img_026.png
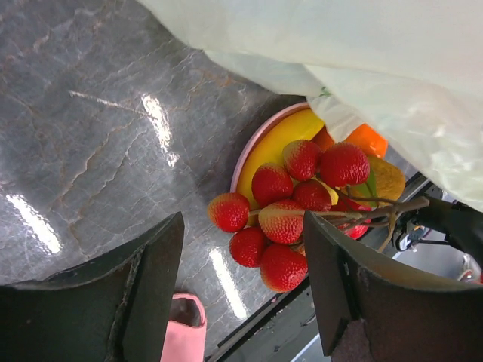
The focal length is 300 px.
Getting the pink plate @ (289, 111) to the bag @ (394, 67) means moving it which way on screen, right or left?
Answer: Right.
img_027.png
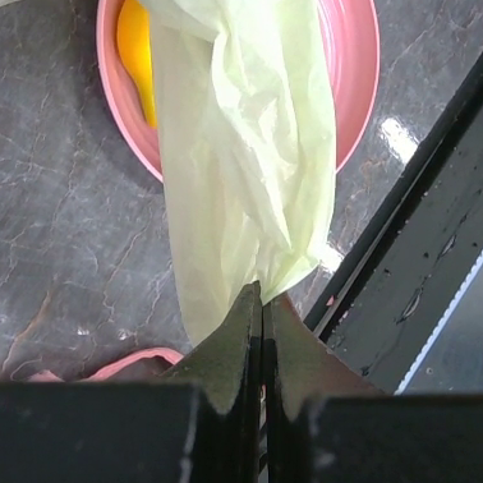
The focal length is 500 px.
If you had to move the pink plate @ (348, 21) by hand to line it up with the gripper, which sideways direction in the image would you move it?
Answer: Left.
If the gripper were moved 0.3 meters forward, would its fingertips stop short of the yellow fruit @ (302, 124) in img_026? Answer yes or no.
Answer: No.
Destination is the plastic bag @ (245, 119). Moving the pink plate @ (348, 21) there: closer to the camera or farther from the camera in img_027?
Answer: Closer.
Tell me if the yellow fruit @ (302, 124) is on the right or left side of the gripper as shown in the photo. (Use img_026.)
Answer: Right.
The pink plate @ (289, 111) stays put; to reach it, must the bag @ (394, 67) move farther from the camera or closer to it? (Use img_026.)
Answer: Farther.
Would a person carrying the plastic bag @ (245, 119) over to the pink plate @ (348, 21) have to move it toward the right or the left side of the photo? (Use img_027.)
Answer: Right.
